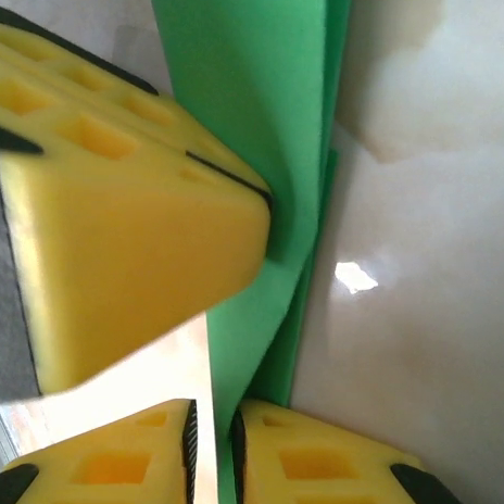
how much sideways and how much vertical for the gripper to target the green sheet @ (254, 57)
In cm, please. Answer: right 0.6 / up 7.2
